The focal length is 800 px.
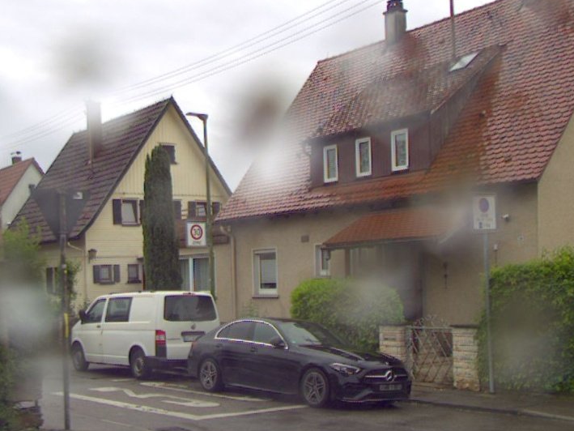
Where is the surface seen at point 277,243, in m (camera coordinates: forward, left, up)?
(23.39, 0.32, -0.78)

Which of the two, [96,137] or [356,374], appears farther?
[96,137]

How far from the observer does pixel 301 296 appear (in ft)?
60.3

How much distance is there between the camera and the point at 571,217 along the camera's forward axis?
18.8m

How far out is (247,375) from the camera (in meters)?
14.4

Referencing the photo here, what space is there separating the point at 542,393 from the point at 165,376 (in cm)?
740

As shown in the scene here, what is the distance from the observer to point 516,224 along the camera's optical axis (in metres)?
18.0

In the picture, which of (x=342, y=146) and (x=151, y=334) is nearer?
(x=151, y=334)

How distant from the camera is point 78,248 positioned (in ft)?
105

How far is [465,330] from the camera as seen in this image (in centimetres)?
1512

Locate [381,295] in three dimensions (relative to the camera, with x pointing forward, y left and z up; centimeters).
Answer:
(1706, -188, -161)

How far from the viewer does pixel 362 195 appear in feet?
67.0

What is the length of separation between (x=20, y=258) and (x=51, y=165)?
32.7 m

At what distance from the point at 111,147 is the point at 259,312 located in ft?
56.5

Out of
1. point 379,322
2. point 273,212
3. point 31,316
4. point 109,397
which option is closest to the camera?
point 31,316

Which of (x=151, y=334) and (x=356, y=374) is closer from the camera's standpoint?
(x=356, y=374)

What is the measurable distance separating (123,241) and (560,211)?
19593 mm

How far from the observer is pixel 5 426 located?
7.99 metres

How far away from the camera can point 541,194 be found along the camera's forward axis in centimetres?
1802

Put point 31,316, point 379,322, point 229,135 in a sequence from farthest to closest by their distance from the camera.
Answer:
point 229,135, point 379,322, point 31,316

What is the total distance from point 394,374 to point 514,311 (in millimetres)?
2460

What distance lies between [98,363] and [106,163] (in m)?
15.7

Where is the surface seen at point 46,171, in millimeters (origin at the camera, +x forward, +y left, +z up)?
(39347, 12124, 2255)
